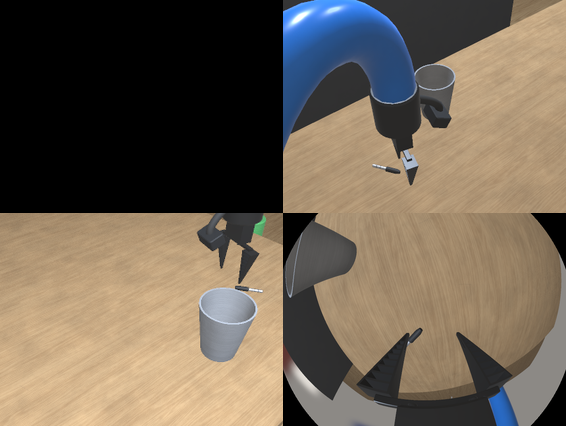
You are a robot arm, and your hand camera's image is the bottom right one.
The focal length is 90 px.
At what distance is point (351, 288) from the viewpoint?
0.118 m

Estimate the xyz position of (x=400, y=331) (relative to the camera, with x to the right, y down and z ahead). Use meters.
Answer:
(-0.040, 0.019, 0.150)

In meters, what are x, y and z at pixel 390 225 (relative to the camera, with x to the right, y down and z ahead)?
(-0.048, -0.134, 0.080)

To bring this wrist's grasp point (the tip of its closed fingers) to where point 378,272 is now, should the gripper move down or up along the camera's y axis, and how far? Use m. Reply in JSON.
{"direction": "up", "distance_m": 0.085}

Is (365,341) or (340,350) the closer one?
(365,341)

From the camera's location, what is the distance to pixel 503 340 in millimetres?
160

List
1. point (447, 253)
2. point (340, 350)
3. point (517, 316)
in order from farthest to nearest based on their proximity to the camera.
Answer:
1. point (340, 350)
2. point (517, 316)
3. point (447, 253)

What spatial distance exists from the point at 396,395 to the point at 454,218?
0.695 ft

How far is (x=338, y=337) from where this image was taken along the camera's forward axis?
0.537 ft

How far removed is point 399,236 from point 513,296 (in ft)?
0.713

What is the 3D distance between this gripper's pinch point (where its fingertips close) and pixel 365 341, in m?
0.144

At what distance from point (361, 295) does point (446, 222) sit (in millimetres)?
170

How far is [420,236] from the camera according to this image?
0.090 metres

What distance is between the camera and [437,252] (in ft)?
0.328

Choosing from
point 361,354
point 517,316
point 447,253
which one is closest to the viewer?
point 447,253

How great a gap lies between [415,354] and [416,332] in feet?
0.186

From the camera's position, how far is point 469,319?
13.9 cm

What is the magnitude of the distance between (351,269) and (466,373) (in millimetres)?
340

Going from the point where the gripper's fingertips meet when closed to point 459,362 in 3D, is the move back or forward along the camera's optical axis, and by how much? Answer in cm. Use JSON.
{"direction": "forward", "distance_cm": 6.5}

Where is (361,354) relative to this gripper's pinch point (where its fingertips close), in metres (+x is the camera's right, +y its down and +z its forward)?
(-0.168, 0.068, 0.065)

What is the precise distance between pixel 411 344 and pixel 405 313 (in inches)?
2.36

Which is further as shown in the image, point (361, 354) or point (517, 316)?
point (361, 354)

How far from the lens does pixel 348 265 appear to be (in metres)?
0.090

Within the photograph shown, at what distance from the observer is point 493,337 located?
0.155m

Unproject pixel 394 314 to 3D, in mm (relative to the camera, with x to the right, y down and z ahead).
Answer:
(-47, -8, 138)

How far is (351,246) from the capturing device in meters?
0.076

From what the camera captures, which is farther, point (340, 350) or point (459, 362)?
point (340, 350)
